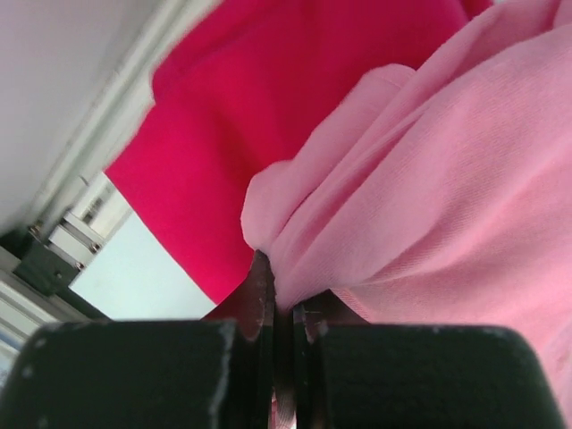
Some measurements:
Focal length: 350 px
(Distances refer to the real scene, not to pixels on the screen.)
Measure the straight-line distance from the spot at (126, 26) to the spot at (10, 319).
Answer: 283mm
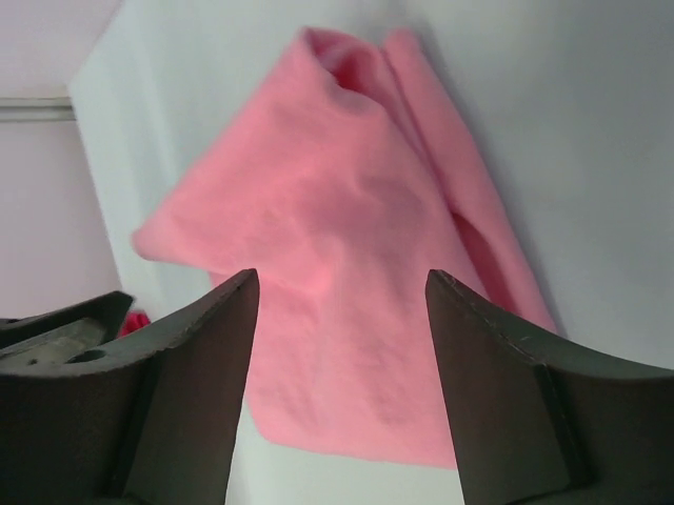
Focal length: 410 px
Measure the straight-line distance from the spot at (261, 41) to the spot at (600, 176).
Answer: 207mm
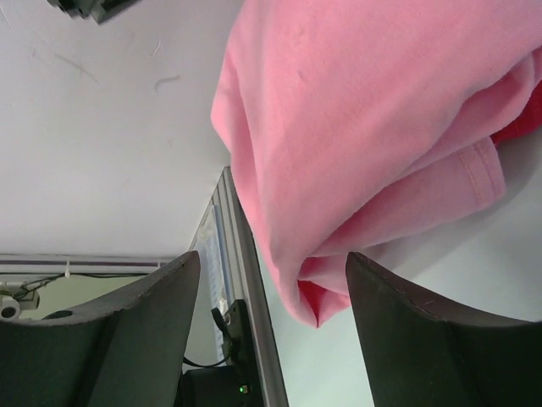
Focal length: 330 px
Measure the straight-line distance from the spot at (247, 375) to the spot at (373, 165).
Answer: 296mm
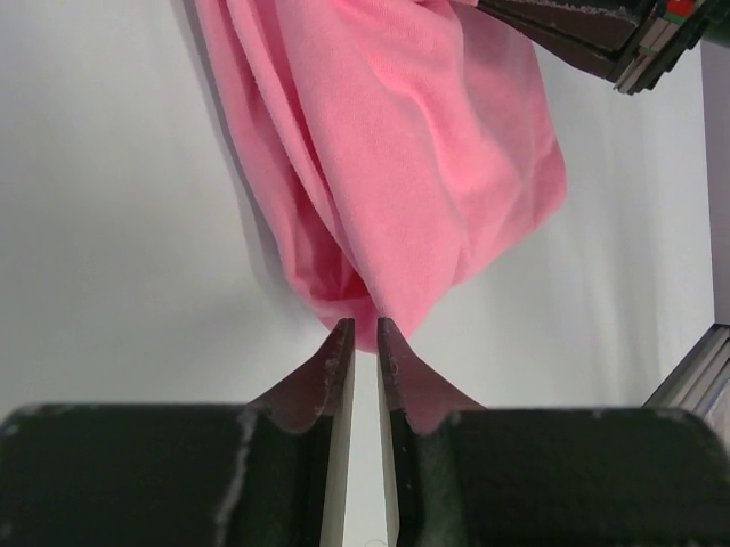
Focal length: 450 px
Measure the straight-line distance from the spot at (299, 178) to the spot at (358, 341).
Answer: 68mm
